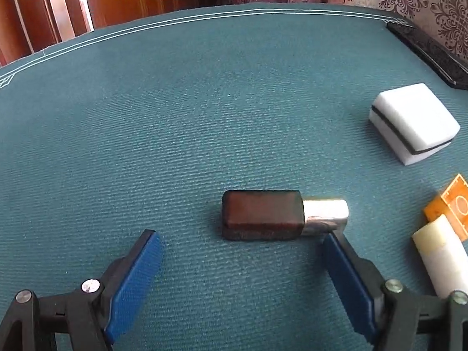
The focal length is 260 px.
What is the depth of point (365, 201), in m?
0.13
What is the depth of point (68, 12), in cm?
92.6
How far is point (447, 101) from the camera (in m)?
0.20
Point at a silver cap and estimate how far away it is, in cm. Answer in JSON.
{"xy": [325, 214], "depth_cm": 11.1}
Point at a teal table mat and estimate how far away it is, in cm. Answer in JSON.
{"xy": [163, 131], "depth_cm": 16.4}
